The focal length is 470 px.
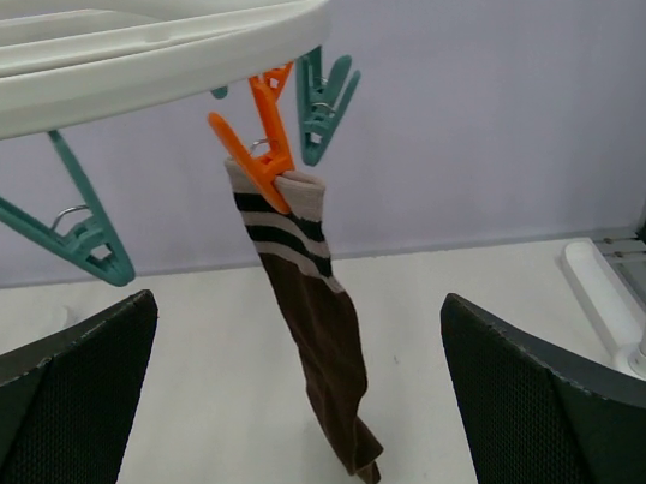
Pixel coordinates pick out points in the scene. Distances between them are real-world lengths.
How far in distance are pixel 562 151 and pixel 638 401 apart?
57.5 centimetres

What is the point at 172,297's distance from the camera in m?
0.622

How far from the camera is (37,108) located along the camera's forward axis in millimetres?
145

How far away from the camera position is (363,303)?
0.559m

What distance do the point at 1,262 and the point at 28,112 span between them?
70.3 centimetres

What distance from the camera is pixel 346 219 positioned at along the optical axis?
63.7 cm

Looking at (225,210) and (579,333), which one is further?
(225,210)

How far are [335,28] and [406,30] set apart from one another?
7.6 centimetres

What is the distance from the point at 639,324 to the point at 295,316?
369 millimetres

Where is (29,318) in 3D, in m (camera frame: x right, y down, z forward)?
(-0.406, 0.106, 0.629)

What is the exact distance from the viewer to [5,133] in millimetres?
144

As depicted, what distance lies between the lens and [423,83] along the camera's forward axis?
538 mm

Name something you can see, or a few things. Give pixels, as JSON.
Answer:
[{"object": "orange clip", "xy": [262, 155]}]

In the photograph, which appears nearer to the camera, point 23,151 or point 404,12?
point 404,12

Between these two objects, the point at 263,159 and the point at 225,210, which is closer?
the point at 263,159

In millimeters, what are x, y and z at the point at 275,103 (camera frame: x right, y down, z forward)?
(-21, -60, 204)

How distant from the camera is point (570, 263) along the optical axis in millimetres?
533

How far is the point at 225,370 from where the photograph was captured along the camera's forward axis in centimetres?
49.9
